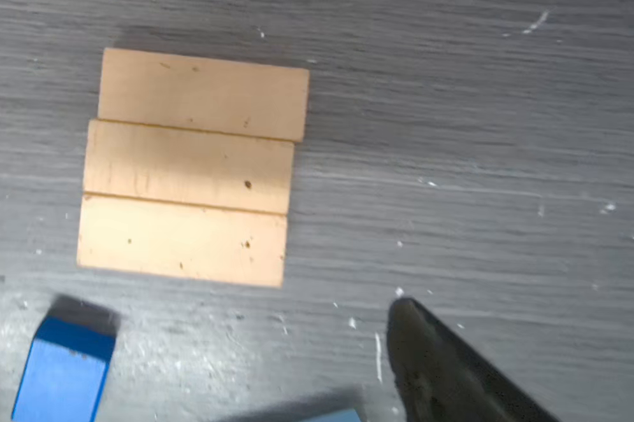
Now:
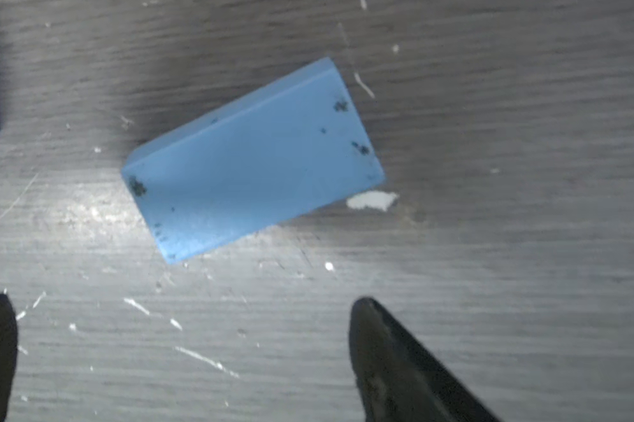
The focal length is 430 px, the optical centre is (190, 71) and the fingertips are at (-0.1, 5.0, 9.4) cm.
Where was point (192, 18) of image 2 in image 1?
[268, 360]
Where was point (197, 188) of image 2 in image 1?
out of view
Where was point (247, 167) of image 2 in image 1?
out of view
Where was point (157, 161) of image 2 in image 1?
out of view
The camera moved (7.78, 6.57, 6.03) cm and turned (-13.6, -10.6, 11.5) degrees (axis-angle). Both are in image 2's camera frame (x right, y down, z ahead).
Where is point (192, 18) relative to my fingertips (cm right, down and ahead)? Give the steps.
Same point in image 1: (268, 360)
Lens distortion: small, but non-square pixels can throw off triangulation
Depth by eye ≈ 11.4 cm
Right of the camera = (x − centre x) × depth / focal length = (192 − 190) × 11.4 / 430 = 0.1 cm
Down from the camera = (y − centre y) × depth / focal length = (18 − 71) × 11.4 / 430 = -1.4 cm
Offset = (right, down, depth) − fingertips = (0.1, -1.4, 11.4) − (-0.1, 5.0, 9.4) = (0.2, -6.4, 2.0) cm
Between the fingers? no
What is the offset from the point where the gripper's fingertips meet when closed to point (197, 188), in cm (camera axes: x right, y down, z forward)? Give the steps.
Same point in image 1: out of view, so can't triangulate
Depth by eye ≈ 11.0 cm
Right of the camera ≈ 0.2 cm
Down from the camera ≈ 2.8 cm
Offset = (right, down, depth) − fingertips = (0.2, 2.8, 11.0) − (-0.1, 5.0, 9.4) = (0.3, -2.2, 1.6) cm
Between the fingers? no
